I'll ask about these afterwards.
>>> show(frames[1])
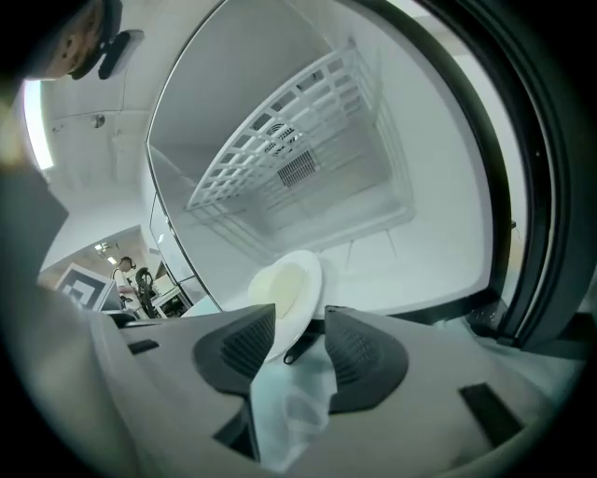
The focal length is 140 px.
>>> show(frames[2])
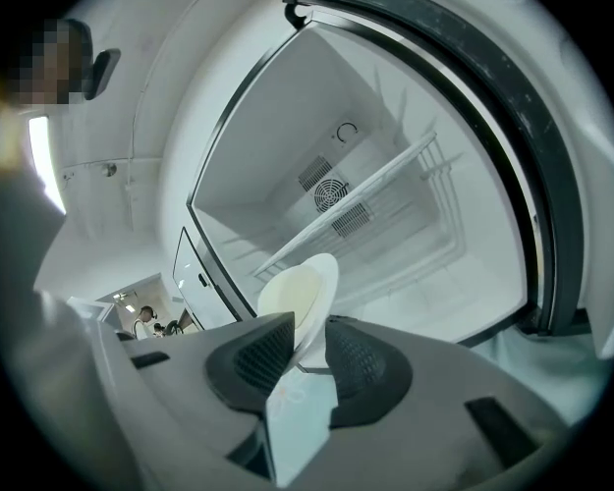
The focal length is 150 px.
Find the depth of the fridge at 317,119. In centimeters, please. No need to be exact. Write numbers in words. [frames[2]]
Twenty-five centimetres.
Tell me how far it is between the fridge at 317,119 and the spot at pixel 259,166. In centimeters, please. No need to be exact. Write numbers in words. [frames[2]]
Sixteen centimetres.
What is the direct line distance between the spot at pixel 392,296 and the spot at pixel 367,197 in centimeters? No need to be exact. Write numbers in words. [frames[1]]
Twenty-one centimetres.
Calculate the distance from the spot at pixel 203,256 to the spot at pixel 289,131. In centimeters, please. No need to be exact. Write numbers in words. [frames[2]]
One hundred fifty-two centimetres.
